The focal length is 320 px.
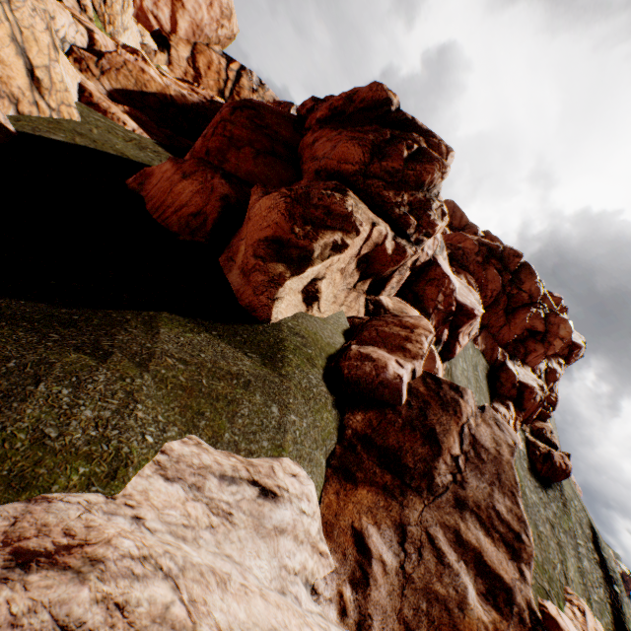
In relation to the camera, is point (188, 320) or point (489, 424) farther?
point (489, 424)

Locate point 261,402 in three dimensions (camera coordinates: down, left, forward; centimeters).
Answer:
(113, 70, 410)

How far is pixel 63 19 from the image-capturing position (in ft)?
77.4

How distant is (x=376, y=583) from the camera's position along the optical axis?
344 centimetres

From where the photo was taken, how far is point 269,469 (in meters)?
3.44

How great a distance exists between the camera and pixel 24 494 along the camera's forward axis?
2262 mm

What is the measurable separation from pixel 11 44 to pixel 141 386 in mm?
21952

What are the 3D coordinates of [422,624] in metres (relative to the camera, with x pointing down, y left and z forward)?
(3.23, -1.12, 3.30)

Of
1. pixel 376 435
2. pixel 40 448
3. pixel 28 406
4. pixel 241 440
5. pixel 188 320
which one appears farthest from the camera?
pixel 188 320

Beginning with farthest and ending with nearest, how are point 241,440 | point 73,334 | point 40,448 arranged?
1. point 73,334
2. point 241,440
3. point 40,448

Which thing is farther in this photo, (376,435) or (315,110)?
(315,110)

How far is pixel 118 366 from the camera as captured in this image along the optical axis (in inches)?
138

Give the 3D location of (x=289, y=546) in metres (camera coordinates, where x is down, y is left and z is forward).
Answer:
(2.24, 0.25, 3.05)

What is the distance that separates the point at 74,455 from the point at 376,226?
289 inches

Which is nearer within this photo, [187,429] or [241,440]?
[187,429]

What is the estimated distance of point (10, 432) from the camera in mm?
2551

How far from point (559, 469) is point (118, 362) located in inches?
2289

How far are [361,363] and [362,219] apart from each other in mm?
3603

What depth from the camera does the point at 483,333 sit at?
42156mm

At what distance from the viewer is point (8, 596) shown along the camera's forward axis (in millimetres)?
1639

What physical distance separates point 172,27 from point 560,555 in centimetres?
8771

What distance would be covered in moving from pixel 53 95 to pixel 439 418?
25.0 m

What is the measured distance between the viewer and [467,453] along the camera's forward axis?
5.35 metres
